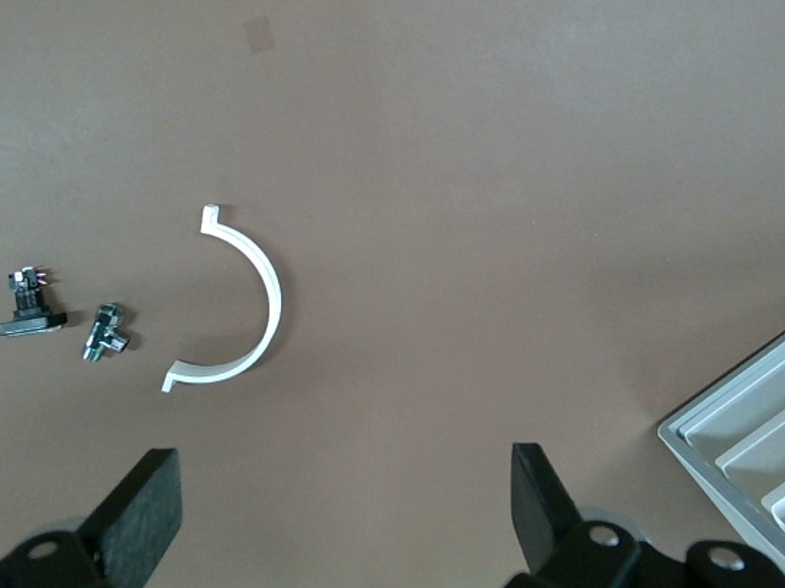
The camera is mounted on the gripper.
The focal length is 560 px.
State the distance between the gripper fingertips and the white curved clip. Use cm. Round it.

45 centimeters

